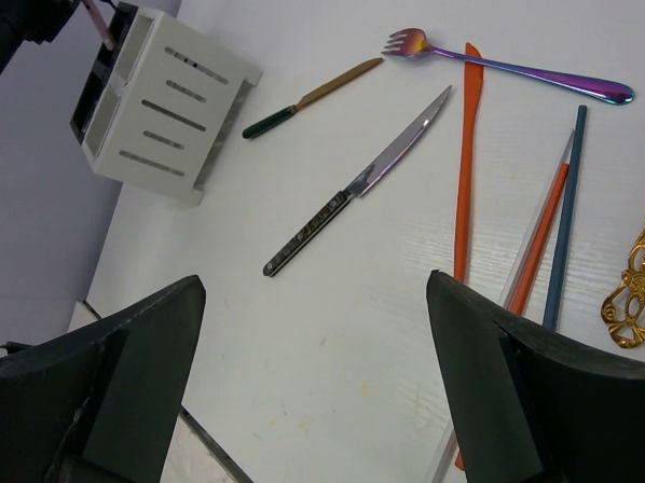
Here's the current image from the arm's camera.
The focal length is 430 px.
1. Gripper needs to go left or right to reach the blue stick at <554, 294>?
Hmm, right.
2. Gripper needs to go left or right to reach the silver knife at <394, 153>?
Hmm, right.
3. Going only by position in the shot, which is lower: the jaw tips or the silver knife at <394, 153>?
In the shot, the jaw tips appear lower than the silver knife at <394, 153>.
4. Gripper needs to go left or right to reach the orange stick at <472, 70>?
Hmm, right.
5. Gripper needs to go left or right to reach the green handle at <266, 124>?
Hmm, left.
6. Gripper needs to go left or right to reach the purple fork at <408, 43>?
Hmm, right.
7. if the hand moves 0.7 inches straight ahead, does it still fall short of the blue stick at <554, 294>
Yes.
